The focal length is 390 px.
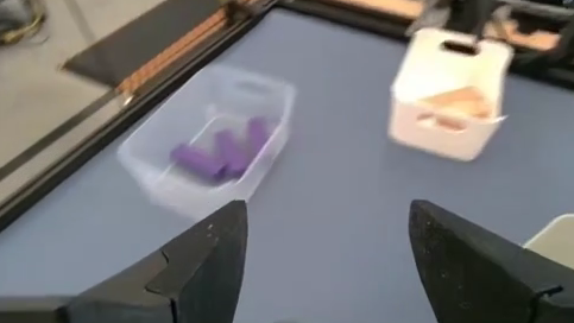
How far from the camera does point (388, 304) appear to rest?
0.394 metres

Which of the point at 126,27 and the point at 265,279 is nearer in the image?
the point at 265,279

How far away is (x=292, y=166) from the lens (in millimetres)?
521

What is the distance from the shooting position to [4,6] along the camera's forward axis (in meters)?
2.598

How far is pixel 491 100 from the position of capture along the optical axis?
0.539 m

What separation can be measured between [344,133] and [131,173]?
300 mm

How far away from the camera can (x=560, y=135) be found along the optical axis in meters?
0.560

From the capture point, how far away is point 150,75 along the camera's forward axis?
2.095 metres

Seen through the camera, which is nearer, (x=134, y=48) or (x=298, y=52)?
(x=298, y=52)

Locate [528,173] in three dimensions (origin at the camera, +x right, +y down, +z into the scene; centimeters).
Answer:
(32.7, 1.7, 51.1)

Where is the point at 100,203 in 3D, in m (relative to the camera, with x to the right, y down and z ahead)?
(-0.232, 0.052, 0.481)

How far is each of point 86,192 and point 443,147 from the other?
0.466 metres

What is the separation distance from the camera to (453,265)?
0.273 ft

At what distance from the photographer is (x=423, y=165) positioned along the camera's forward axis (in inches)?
20.53

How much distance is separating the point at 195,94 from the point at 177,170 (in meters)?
0.108

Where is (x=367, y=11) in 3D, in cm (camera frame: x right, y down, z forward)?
(16.8, -31.2, 78.9)

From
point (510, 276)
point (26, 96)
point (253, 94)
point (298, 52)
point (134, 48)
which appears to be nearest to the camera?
point (510, 276)

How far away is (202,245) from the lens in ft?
0.254

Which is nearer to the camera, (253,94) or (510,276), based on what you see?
(510,276)

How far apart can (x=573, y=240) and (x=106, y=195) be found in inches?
21.40

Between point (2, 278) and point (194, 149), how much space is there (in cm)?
25.0

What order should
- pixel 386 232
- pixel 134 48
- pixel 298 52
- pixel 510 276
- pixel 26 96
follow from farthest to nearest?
pixel 134 48
pixel 26 96
pixel 298 52
pixel 386 232
pixel 510 276

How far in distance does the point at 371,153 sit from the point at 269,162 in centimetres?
14.6
